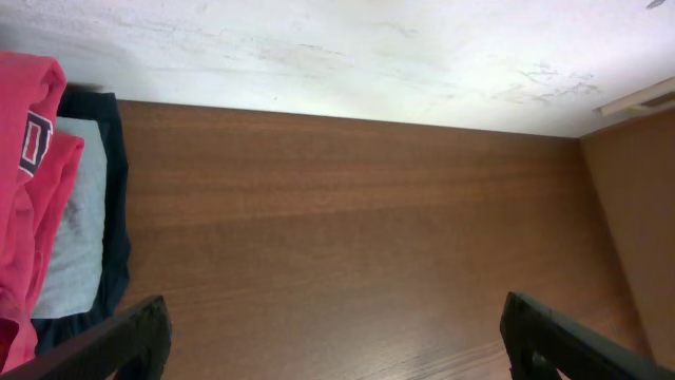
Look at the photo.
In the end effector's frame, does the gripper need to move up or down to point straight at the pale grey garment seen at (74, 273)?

down

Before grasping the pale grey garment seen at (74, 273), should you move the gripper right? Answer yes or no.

No.

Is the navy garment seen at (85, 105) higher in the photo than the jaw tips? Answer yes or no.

Yes.

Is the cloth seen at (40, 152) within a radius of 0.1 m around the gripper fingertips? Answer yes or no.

No.

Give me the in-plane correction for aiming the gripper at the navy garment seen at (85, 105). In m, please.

left: 0.250; up: 0.000

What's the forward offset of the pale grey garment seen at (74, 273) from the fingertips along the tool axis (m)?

0.147

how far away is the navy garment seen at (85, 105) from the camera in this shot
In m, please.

0.337

